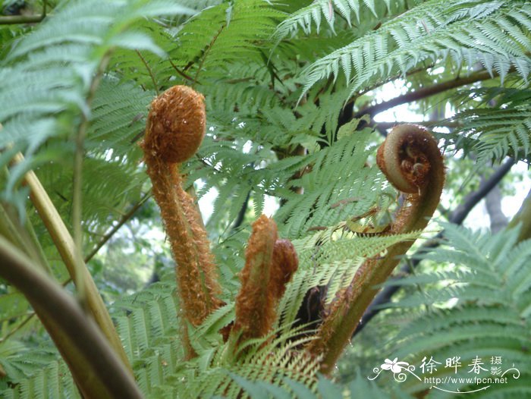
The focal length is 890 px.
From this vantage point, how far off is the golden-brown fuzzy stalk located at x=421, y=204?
That's 116.2 centimetres.
